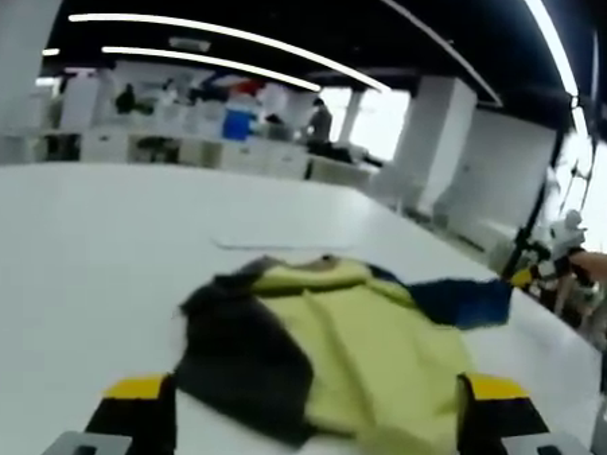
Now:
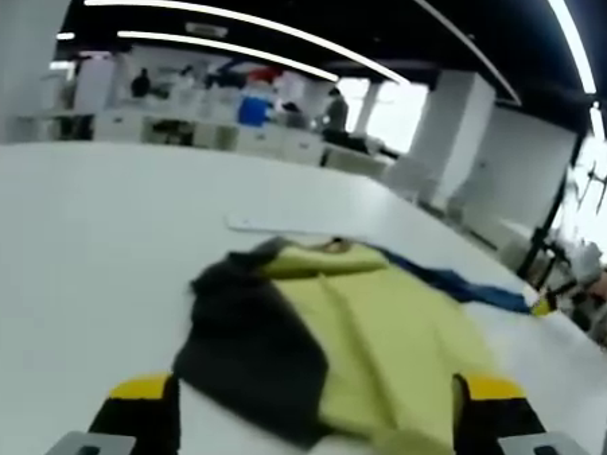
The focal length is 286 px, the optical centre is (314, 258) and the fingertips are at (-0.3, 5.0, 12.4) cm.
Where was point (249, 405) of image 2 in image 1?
[240, 410]
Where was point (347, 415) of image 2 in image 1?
[332, 416]
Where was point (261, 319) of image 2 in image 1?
[249, 332]
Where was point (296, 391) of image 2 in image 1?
[284, 396]
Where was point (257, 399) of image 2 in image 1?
[248, 404]
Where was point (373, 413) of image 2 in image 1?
[356, 414]
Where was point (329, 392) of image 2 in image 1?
[314, 396]
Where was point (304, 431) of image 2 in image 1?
[294, 432]
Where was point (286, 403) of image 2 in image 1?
[274, 407]
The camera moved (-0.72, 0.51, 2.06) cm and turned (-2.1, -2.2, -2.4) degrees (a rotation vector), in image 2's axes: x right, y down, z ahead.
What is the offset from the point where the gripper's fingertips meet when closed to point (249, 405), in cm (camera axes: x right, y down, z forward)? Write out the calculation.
Same point in image 1: (240, 410)
Lens distortion: too large to triangulate
Depth ≈ 17.1 cm
Right of the camera ≈ -4.3 cm
Down from the camera ≈ 10.0 cm
Offset = (right, down, depth) − fingertips = (-4.3, 10.0, 17.1) − (-0.3, 5.0, 12.4) = (-4.0, 5.0, 4.7) cm
Would closing now pinch that exact spot? no
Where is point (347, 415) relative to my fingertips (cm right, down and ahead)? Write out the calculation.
Same point in image 1: (332, 416)
Lens distortion: too large to triangulate
Depth ≈ 17.7 cm
Right of the camera ≈ 2.3 cm
Down from the camera ≈ 11.0 cm
Offset = (right, down, depth) − fingertips = (2.3, 11.0, 17.7) − (-0.3, 5.0, 12.4) = (2.6, 6.0, 5.3) cm
Would closing now pinch that exact spot? no
